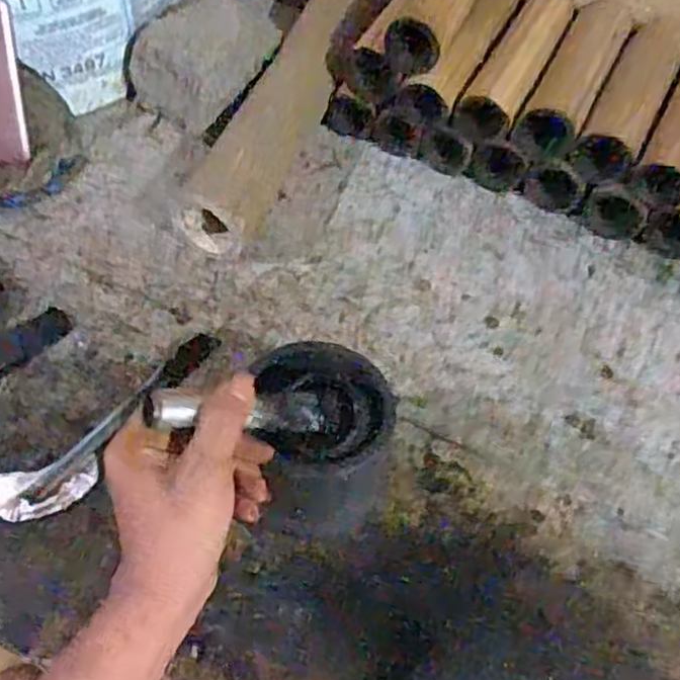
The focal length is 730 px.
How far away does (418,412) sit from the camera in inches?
23.13

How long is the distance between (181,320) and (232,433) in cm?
25.4

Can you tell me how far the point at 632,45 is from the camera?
2.345ft

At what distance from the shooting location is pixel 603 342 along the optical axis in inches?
25.26

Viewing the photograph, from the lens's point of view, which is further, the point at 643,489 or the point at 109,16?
the point at 109,16

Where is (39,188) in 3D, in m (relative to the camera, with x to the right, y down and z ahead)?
(-0.287, -0.144, 0.693)

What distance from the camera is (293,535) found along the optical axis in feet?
1.709

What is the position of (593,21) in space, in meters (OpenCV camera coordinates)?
(0.229, -0.289, 0.718)

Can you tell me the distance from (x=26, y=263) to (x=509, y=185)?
0.454 m

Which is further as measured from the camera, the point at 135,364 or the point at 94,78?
the point at 94,78

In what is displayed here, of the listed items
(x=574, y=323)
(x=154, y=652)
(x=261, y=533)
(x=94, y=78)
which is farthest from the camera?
(x=94, y=78)

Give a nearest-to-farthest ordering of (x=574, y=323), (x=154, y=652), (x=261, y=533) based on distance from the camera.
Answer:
1. (x=154, y=652)
2. (x=261, y=533)
3. (x=574, y=323)

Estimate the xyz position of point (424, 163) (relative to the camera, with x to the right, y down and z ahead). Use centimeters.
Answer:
(8.1, -17.2, 74.9)

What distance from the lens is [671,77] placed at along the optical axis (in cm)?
70.7

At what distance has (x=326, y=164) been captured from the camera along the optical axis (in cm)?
74.8

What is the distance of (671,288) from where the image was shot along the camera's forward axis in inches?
26.78

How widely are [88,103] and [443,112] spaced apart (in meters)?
0.354

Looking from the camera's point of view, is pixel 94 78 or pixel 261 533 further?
pixel 94 78

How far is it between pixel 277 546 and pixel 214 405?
0.559 ft

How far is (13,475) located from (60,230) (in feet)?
0.846

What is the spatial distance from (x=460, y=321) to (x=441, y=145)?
0.189 meters

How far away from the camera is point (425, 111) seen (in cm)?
70.9

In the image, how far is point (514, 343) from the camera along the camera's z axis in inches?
24.94
